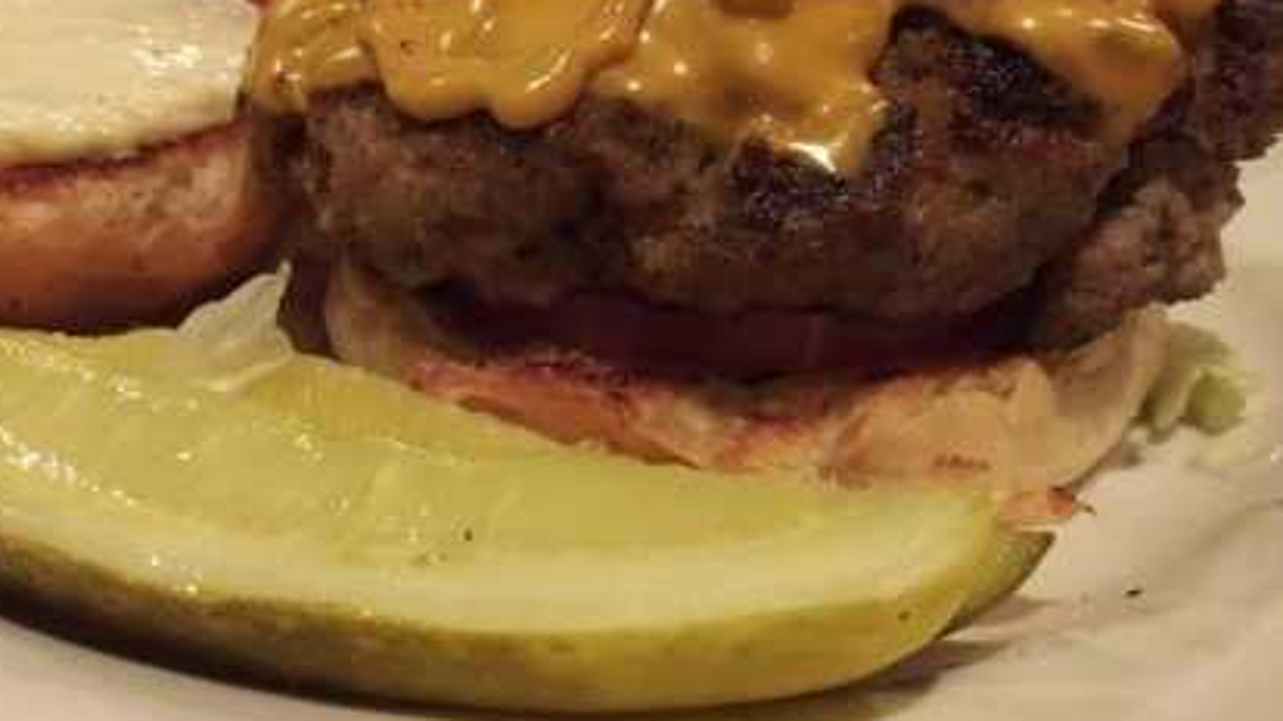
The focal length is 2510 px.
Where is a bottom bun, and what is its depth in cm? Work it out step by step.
Location: (784, 414)
Opposite edges: (337, 352), (1126, 427)
Size in the image = √((1126 - 337)² + (427 - 352)²) = 793 px
Physical size ≈ 9.1 cm
Distance from the camera = focal length × physical size / size in the image = 2510 × 9.1 / 793 = 28.8 cm
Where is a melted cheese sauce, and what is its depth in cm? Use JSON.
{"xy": [756, 29], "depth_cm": 27.3}
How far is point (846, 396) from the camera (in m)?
0.286
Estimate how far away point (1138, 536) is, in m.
0.296
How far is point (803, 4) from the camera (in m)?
0.276
